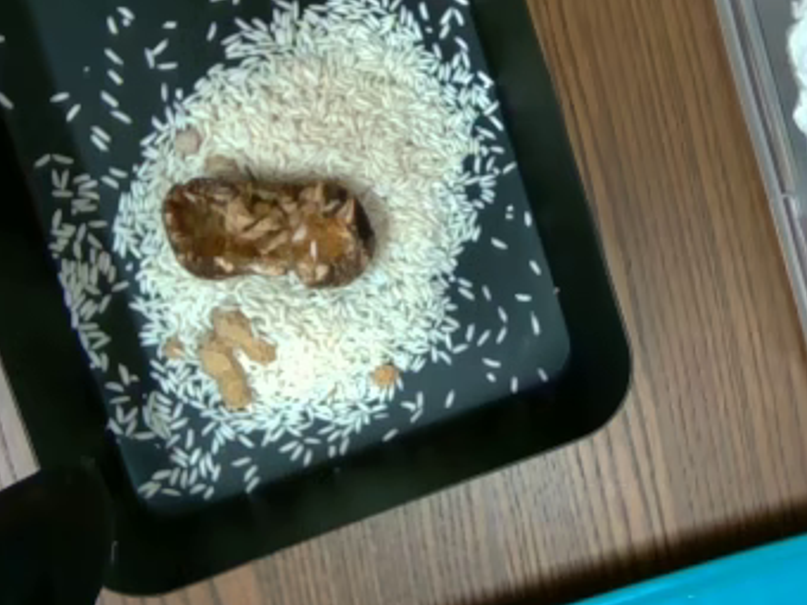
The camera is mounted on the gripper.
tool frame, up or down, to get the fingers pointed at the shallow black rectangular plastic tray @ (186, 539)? down
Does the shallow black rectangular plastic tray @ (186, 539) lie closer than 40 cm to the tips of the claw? yes
